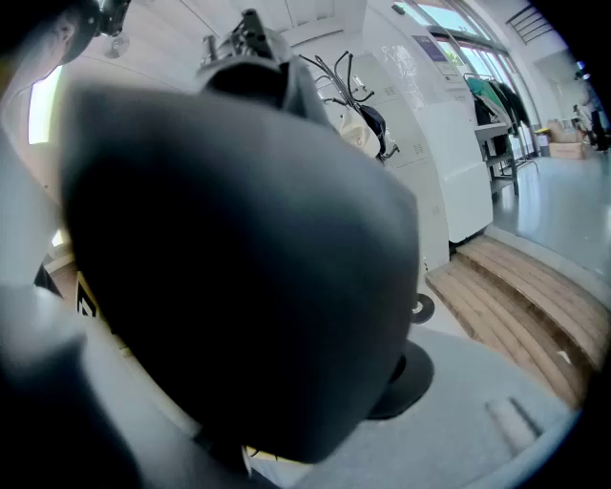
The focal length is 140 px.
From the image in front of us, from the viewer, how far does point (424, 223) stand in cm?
84.9

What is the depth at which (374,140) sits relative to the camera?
54.2 centimetres

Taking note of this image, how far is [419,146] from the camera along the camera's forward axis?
696 mm

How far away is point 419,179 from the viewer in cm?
76.7

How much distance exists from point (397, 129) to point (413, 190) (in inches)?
16.39

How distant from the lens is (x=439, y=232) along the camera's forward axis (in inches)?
33.26

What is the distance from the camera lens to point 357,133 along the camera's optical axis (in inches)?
22.41

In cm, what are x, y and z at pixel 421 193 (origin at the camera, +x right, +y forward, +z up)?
(78.8, 79.4, 33.0)

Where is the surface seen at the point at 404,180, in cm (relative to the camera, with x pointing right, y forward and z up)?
(64.9, 79.1, 40.6)

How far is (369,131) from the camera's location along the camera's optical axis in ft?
1.733

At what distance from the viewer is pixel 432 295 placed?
84.3cm

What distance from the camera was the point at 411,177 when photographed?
775 millimetres

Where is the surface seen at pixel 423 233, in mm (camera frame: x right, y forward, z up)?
(857, 873, 62)

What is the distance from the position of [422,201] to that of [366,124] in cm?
65.8
